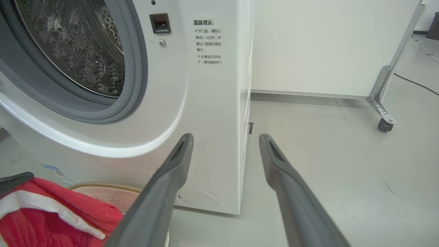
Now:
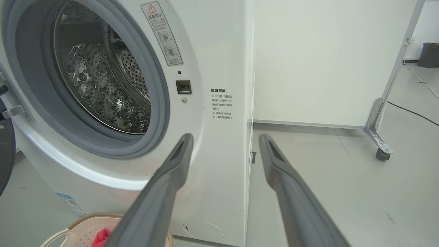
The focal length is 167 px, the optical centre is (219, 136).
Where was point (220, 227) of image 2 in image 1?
[213, 196]
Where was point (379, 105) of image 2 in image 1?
[386, 73]
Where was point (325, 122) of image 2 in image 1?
[328, 91]
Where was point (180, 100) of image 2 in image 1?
[157, 43]
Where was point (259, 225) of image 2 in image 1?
[254, 195]
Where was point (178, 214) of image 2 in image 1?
hidden
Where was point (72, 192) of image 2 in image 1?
[56, 163]
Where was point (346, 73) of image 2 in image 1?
[355, 35]
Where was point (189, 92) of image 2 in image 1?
[168, 30]
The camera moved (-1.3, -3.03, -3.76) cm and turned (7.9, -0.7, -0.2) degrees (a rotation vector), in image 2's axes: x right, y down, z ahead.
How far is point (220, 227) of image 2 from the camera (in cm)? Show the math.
Match in image 1: (213, 196)
Lens distortion: small
With the camera's turn undone = (213, 196) rotated by (-7.9, 0.7, 0.2) degrees = (214, 223)
Disparity in x = 214 − 220 = -6 px, too small to triangulate
Estimated depth ≈ 40.7 cm
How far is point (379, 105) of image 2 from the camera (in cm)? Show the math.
Match in image 1: (386, 73)
Lens distortion: too large to triangulate
Estimated depth ≈ 73.5 cm
